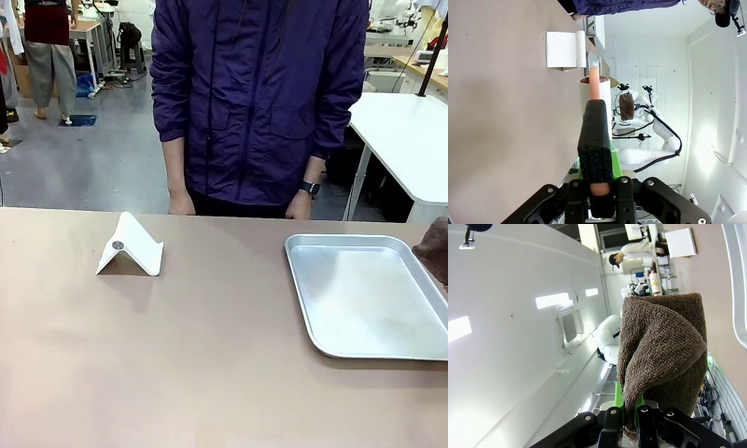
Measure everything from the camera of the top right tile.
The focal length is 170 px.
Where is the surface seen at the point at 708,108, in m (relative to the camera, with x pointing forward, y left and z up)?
(2.882, -2.135, 0.242)

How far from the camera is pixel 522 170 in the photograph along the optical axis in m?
0.300

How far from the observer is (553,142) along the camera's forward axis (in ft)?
1.518

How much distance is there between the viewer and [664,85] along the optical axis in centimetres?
404.9

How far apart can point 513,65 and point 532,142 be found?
0.167 metres

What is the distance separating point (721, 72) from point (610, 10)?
2655mm

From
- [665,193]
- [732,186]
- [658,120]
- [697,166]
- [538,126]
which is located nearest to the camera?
[665,193]

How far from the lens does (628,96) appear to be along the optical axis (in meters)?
0.986

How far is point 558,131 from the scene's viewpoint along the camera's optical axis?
0.498 metres

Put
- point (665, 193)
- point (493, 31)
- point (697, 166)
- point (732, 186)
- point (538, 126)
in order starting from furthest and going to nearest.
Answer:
point (697, 166) → point (732, 186) → point (538, 126) → point (493, 31) → point (665, 193)

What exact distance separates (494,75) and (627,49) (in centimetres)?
438.7

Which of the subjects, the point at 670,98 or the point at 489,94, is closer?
the point at 489,94

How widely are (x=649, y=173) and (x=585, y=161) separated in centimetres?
485.3

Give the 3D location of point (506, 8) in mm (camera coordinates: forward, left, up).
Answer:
(226, 173, 207)

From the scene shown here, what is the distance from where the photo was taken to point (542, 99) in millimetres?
398

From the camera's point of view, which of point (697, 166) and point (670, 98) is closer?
point (697, 166)

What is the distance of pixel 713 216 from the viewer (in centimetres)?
226.2

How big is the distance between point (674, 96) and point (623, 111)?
3.527 meters

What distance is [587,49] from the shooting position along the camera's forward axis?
2.966 feet

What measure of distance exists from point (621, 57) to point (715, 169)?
3.447 meters

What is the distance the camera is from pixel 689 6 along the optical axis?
2.237m

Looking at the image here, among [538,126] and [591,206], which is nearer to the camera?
[591,206]

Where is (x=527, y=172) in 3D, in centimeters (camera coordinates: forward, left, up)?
(31.8, 15.3, -10.8)
